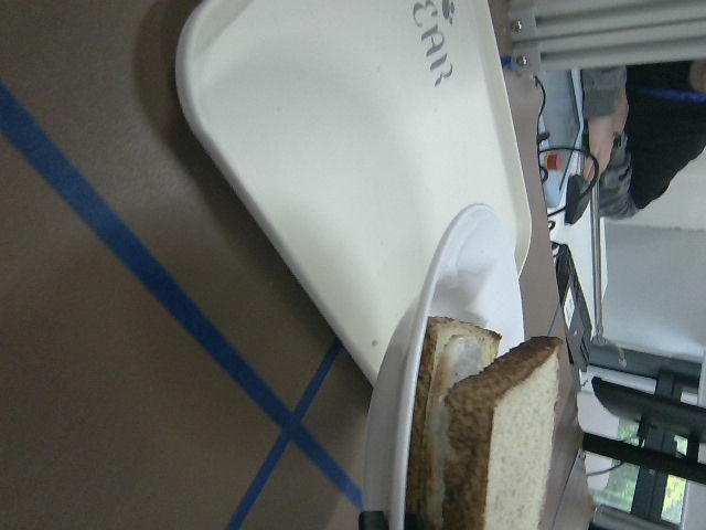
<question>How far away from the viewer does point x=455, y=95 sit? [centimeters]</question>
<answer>37.8 centimeters.</answer>
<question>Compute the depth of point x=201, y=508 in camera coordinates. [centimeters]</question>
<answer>22.9 centimeters.</answer>
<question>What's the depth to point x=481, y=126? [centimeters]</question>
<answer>42.5 centimeters.</answer>
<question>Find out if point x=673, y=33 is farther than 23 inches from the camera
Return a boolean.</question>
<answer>False</answer>
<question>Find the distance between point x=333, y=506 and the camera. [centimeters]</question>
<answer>31.6 centimeters.</answer>
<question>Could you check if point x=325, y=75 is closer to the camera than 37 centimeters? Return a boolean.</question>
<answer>True</answer>
